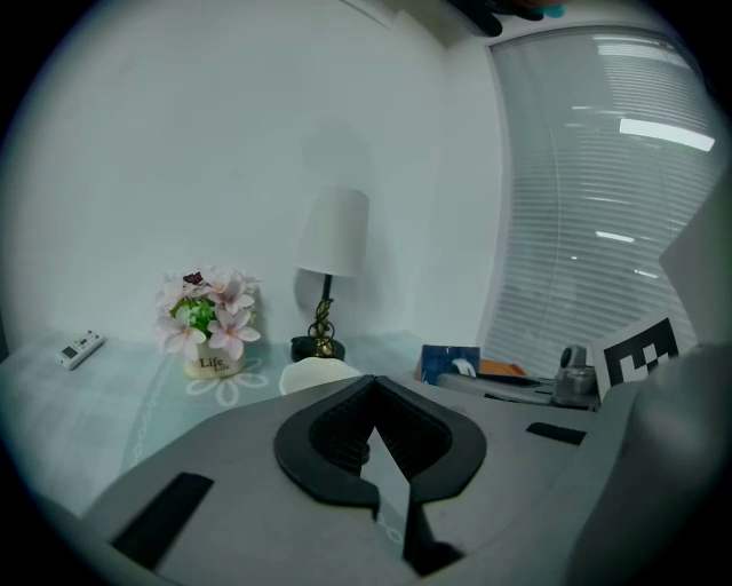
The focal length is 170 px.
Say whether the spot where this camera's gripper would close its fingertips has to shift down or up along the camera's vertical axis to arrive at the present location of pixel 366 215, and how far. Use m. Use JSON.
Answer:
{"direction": "up", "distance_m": 0.212}

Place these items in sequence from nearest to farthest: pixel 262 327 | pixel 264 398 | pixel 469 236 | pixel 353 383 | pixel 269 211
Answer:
pixel 353 383, pixel 264 398, pixel 269 211, pixel 262 327, pixel 469 236

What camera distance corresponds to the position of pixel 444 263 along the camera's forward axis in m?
0.59

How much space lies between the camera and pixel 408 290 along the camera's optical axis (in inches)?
25.57

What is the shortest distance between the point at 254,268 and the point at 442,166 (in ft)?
2.47

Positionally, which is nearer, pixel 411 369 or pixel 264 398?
pixel 264 398

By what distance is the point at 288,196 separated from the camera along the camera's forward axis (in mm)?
340

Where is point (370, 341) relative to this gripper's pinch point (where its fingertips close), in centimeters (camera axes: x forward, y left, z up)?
(42.9, 0.6, -10.2)

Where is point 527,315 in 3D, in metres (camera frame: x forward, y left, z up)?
(0.393, -0.455, -0.064)

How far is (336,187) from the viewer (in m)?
0.29

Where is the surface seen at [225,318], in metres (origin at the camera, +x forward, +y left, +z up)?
(0.194, 0.194, -0.035)

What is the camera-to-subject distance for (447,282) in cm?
57.7

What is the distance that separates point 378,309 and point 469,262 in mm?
344

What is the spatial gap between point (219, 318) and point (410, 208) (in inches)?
23.89

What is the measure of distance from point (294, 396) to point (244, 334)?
192 millimetres

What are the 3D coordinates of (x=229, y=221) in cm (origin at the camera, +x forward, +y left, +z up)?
(28.3, 28.6, 14.6)

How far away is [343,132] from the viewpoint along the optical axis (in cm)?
36.1

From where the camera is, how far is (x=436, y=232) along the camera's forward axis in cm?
61.1

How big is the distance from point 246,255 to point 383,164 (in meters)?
0.46

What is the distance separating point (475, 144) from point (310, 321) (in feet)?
2.75

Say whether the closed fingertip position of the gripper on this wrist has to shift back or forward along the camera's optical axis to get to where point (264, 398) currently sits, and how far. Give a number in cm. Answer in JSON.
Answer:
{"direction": "forward", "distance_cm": 11.6}

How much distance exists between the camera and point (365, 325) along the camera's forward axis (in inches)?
22.15

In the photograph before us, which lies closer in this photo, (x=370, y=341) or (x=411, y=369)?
(x=411, y=369)

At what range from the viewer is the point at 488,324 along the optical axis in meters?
0.47

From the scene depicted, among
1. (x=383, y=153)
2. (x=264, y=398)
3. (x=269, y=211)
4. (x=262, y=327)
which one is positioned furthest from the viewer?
(x=383, y=153)

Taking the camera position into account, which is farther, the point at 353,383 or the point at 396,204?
the point at 396,204

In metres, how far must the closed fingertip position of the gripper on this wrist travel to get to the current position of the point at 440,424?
0.06
